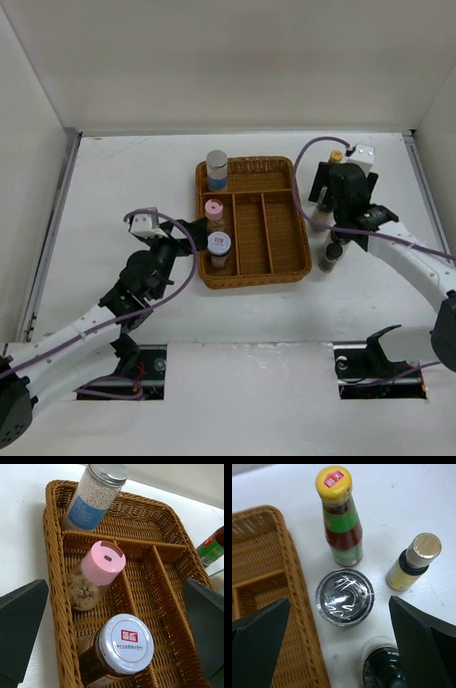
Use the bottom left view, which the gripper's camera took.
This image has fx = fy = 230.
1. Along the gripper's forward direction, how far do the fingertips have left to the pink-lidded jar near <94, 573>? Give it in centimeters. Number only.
8.1
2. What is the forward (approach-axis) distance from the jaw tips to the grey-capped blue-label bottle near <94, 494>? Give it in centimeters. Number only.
20.2
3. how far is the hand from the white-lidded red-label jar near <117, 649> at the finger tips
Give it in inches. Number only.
4.4
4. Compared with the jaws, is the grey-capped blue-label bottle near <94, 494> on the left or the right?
left
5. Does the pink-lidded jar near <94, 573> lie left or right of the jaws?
left
